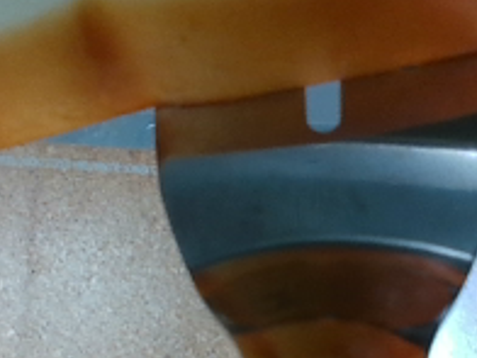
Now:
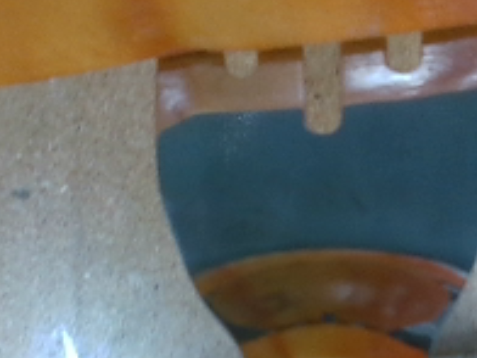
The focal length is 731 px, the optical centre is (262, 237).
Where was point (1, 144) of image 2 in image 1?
out of view
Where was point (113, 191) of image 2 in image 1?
[62, 342]
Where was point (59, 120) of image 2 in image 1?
[14, 258]
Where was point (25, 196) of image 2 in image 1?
out of view
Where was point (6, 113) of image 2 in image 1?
out of view
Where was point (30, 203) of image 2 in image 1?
out of view
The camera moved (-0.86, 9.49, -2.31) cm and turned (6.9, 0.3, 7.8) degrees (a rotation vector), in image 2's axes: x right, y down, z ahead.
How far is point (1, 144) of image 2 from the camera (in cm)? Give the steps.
Match in image 1: out of view, so can't triangulate
Depth by eye: about 28.1 cm
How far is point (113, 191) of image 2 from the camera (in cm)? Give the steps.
Match in image 1: (62, 342)
Lens distortion: small
Without the rotation = (62, 342) rotated by (-6.9, -0.3, -7.8) degrees = (75, 461)
Shift in y = 461 - 191 = 270 px
Pixels from centre = 461 - 237 = 224 px
Depth = (focal length * move down - pixels from centre * move ahead) / shift = (731 * 9.49 - 224 * (-2.31)) / 270 = (6937.19 - (-517.44)) / 270 = 7454.63 / 270 = 27.6 cm
